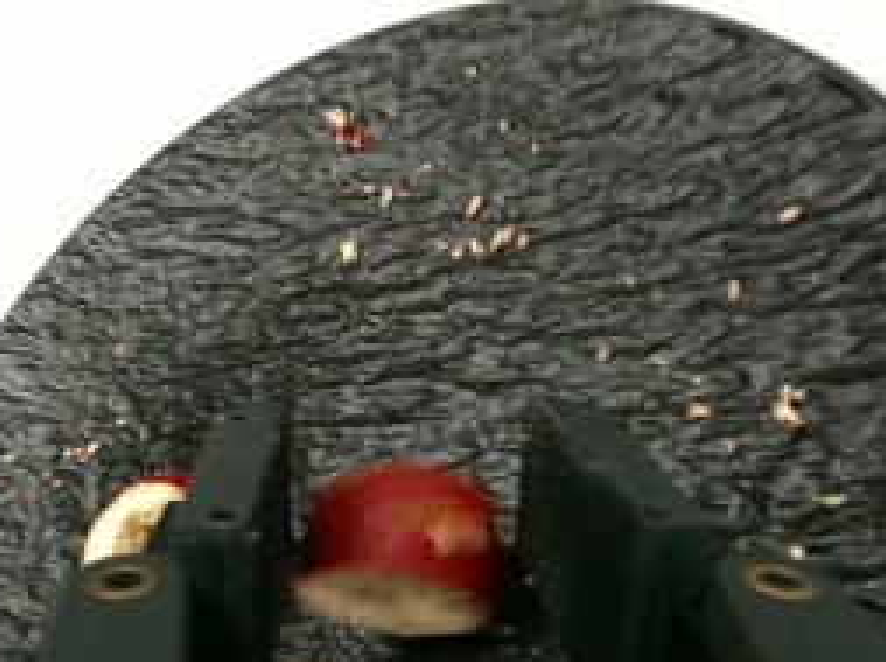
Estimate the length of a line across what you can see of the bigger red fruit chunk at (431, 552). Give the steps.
Actual size ≈ 2.3 cm
Opposite edges: (311, 532), (497, 564)
Apparent size = √((497 − 311)² + (564 − 532)²) = 189 px
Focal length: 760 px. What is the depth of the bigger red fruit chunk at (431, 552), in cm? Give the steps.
Depth = focal length × actual size / apparent size = 760 × 2.3 / 189 = 9.2 cm
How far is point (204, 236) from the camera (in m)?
0.181
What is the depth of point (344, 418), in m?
0.143
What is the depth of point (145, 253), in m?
0.188
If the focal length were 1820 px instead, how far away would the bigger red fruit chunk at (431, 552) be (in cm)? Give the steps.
Depth = focal length × actual size / apparent size = 1820 × 2.3 / 189 = 22.1 cm
